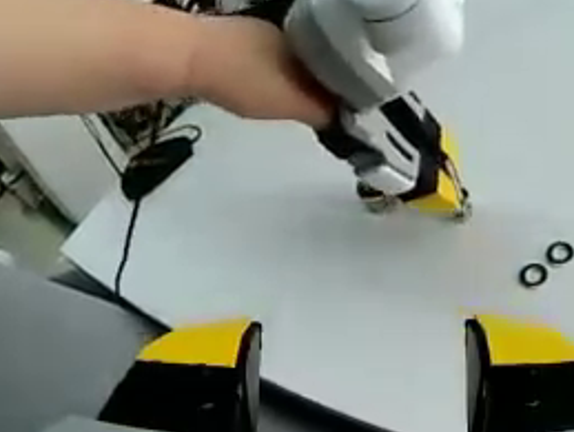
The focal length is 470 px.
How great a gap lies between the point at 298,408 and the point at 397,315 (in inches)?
3.66

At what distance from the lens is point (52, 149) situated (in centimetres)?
197.9

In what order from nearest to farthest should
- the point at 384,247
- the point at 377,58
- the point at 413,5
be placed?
the point at 413,5
the point at 377,58
the point at 384,247

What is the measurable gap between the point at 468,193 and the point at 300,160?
0.19 metres

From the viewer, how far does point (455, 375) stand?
258 mm

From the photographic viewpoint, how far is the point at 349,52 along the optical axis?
201 millimetres

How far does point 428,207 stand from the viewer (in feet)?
0.99

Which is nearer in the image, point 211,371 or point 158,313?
point 211,371

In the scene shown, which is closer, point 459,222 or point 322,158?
point 459,222

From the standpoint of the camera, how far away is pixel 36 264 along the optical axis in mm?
2181

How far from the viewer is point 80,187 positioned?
6.935 ft

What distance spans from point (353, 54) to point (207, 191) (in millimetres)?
348

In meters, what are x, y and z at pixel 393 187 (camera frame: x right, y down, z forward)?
(0.063, -0.016, 0.272)

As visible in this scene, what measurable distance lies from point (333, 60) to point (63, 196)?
84.76 inches

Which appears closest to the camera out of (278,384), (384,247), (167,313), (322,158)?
(278,384)

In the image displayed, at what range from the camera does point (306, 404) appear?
29.9 cm

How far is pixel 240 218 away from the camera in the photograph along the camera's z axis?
461mm

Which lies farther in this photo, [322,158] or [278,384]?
[322,158]

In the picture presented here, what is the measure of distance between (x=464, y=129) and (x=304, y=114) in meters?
0.22

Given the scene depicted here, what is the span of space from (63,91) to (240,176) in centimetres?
31.4

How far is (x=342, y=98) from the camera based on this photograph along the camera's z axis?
0.23 meters

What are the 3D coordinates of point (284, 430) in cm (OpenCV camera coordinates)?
(-0.5, 14.6, 29.3)

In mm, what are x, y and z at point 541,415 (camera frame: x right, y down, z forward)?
(43, 38, 69)
